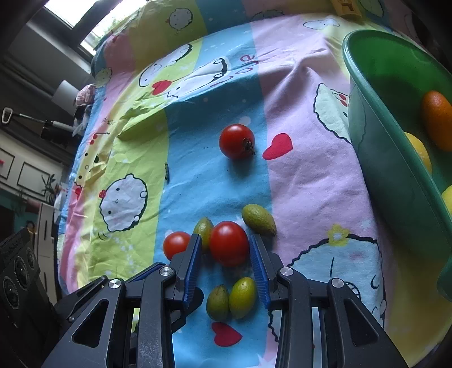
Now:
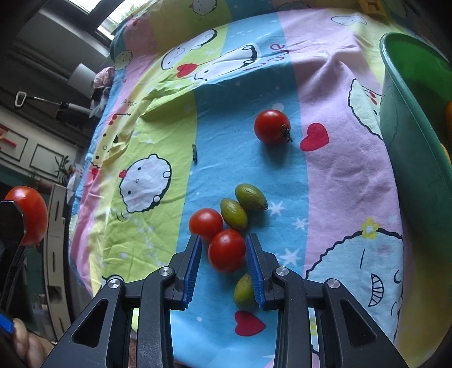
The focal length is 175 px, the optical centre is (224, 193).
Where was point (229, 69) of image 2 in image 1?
[199, 84]
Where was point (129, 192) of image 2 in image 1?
[109, 212]
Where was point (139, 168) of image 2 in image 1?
[117, 189]
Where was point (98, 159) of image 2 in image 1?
[81, 179]
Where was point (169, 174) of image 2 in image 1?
[145, 194]
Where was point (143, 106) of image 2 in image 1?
[120, 125]
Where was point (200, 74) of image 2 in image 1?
[173, 91]
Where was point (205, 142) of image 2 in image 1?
[176, 160]
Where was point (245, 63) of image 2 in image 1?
[215, 77]
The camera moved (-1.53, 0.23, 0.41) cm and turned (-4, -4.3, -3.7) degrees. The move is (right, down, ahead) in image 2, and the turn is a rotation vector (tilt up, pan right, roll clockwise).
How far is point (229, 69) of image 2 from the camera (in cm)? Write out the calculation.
In image 1: (199, 84)
Lens distortion: too large to triangulate
Estimated depth ≈ 18.9 cm
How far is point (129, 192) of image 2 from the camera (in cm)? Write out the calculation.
In image 1: (109, 212)
Lens distortion: too large to triangulate
Estimated depth ≈ 19.7 cm
